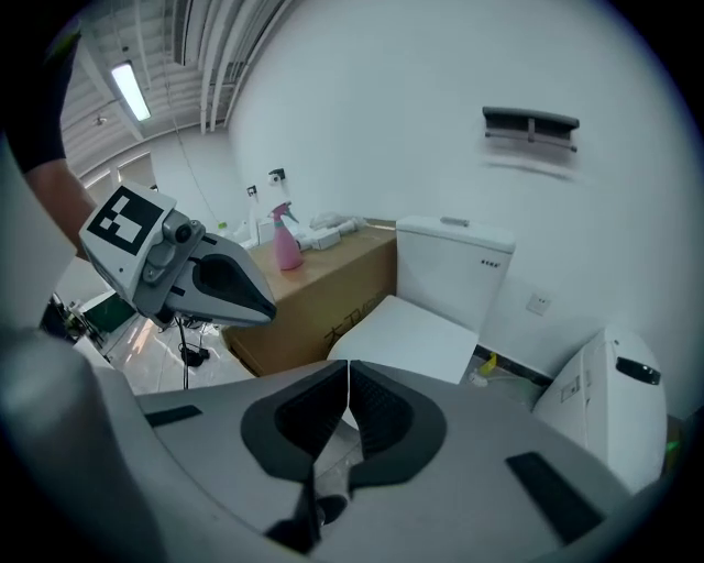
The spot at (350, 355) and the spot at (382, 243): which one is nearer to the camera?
the spot at (350, 355)
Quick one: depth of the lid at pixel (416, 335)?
48.3 centimetres
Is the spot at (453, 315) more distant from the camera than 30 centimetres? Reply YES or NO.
YES
